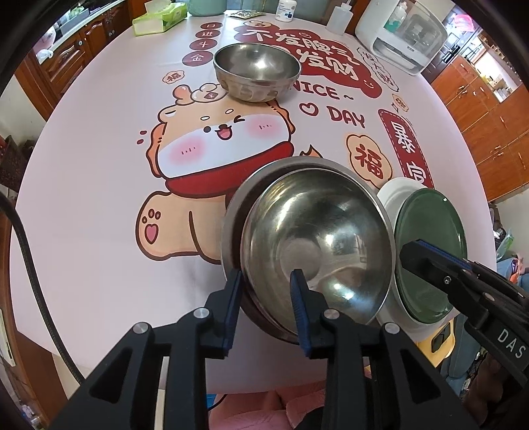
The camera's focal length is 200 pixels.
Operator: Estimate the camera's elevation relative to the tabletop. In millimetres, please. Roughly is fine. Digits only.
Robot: 188
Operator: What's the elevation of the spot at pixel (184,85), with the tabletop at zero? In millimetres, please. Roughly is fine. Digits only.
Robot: 0
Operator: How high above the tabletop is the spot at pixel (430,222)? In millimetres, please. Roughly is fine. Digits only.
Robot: 38
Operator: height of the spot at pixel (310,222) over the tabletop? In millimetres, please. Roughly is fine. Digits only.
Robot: 47
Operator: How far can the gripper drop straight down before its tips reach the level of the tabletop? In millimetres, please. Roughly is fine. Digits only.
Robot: 55
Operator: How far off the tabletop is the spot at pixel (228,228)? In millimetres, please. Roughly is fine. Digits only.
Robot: 53
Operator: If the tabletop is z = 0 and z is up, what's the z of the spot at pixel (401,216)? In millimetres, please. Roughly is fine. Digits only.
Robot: 36
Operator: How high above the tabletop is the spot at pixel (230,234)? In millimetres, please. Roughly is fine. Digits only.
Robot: 53
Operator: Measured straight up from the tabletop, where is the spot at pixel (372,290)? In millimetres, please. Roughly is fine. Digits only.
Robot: 59
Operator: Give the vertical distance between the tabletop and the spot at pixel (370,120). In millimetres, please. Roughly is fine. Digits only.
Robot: 0
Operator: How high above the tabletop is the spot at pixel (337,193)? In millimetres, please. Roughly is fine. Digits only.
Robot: 61
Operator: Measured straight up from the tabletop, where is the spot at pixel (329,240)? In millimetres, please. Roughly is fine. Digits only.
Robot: 45
